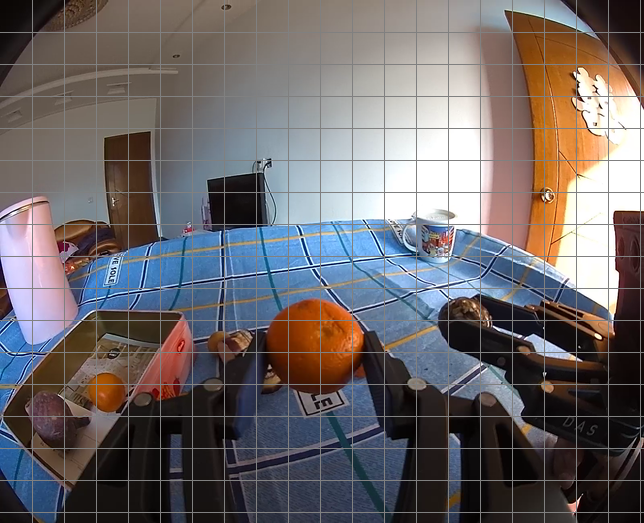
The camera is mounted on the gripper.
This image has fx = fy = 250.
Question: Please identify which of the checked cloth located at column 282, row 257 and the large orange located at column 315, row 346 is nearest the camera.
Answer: The large orange.

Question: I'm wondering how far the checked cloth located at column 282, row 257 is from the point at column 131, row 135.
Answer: ~447.4 cm.

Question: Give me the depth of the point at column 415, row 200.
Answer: ~115.4 cm.

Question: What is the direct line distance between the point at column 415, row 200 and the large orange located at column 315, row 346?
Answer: ~124.9 cm.

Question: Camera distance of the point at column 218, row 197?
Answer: ~191.2 cm.

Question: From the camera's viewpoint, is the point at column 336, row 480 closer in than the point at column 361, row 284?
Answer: Yes.

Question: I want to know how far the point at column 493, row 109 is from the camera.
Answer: ~71.1 cm.

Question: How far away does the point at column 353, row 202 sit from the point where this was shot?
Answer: ~138.2 cm.

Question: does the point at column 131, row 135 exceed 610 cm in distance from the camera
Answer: No.

